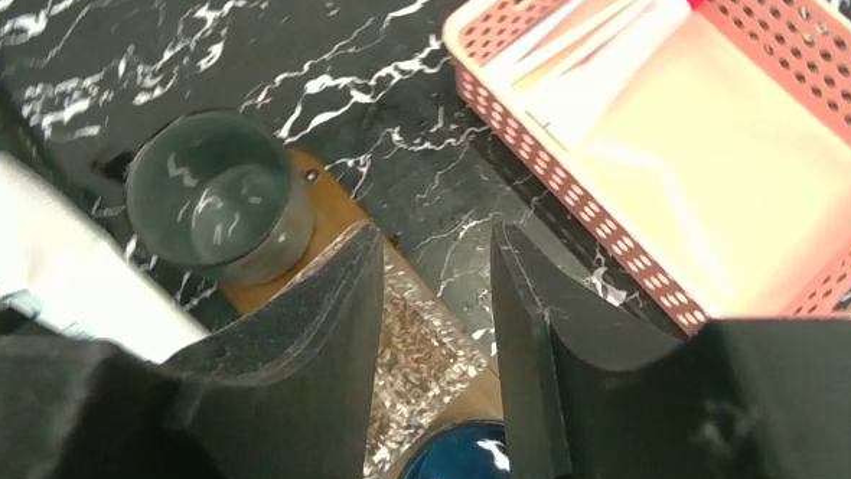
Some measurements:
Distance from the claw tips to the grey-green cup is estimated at 29.9cm.
